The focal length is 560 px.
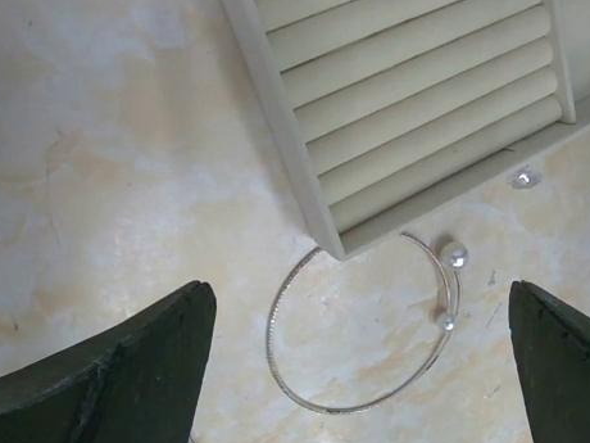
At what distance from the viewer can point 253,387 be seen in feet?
0.907

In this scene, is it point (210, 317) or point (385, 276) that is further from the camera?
point (385, 276)

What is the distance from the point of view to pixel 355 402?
11.95 inches

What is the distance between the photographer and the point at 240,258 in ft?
0.831

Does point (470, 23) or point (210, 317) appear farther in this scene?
point (470, 23)

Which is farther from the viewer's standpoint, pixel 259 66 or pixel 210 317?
pixel 259 66

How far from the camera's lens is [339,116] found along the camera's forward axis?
23.1cm

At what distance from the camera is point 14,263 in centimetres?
22.2

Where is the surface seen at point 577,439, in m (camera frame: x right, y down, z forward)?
(0.052, 0.041, 0.097)

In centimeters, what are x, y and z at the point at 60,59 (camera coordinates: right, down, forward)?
(-8.2, -5.7, 20.7)

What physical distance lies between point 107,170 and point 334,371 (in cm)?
15.2

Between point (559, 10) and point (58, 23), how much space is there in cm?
21.5

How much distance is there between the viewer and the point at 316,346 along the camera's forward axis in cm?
28.3

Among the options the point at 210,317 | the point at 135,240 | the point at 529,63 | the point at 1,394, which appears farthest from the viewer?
the point at 529,63

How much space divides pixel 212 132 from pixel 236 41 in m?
0.038

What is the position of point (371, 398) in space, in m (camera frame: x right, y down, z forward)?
(0.043, 0.099, 0.307)

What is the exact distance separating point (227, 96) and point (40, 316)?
11.5cm

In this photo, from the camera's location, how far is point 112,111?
21.7cm

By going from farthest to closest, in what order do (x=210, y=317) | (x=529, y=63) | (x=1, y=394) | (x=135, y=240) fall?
(x=529, y=63)
(x=135, y=240)
(x=210, y=317)
(x=1, y=394)

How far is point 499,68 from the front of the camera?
25.2 centimetres

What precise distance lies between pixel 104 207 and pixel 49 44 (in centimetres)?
6.2

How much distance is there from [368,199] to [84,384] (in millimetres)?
178

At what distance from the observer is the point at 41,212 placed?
0.220 m
